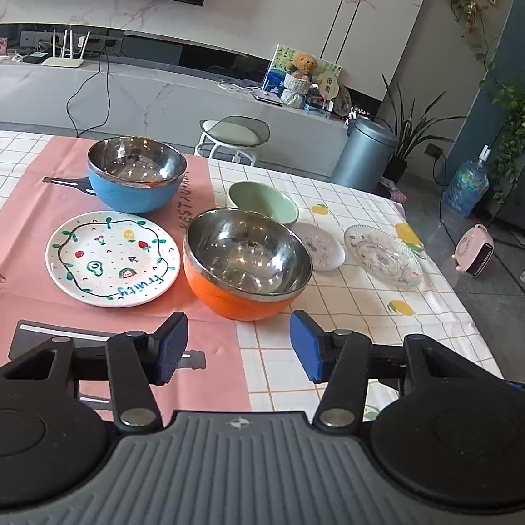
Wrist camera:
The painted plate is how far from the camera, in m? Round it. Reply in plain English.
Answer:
0.34 meters from the camera.
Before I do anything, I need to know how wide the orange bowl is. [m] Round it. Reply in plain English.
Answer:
Around 0.11 meters, I'd say.
